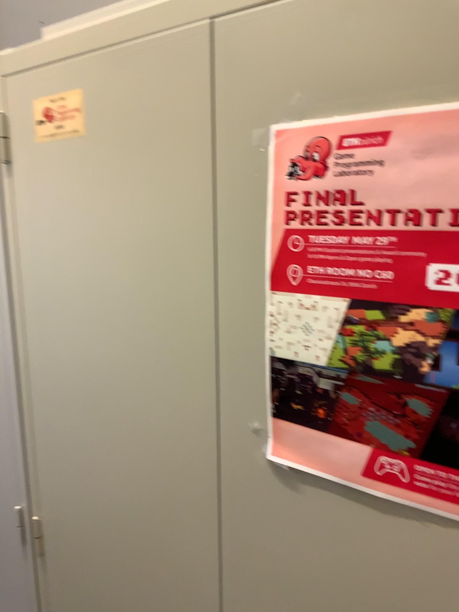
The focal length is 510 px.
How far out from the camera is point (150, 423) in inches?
31.9

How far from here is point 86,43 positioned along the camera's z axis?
2.53 feet

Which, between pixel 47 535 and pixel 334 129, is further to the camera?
pixel 47 535

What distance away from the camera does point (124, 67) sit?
73 cm

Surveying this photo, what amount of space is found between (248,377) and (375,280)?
0.22 meters

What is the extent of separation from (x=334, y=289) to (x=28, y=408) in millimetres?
733

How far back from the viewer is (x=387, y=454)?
0.57 meters

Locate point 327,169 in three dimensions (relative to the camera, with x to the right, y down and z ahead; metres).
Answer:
(0.11, -0.14, 0.56)

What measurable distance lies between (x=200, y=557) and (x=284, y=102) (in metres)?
0.67

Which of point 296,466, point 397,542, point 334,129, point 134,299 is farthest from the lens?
point 134,299

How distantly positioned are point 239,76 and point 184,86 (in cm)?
9

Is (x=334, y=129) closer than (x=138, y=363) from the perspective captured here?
Yes

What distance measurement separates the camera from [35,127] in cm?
87

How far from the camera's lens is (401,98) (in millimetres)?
507

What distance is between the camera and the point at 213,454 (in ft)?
2.42

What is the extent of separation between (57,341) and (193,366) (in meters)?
0.32

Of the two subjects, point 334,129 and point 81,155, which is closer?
point 334,129

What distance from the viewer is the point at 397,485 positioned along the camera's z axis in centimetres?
57

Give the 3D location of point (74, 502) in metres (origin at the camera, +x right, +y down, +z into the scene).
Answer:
(-0.30, 0.39, 0.98)

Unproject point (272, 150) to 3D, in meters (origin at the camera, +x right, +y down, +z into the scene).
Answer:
(0.05, -0.18, 0.60)

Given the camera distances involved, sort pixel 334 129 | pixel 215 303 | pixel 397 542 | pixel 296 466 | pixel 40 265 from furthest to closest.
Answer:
pixel 40 265 → pixel 215 303 → pixel 296 466 → pixel 397 542 → pixel 334 129

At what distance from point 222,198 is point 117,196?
7.9 inches

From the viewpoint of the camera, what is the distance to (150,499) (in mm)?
839
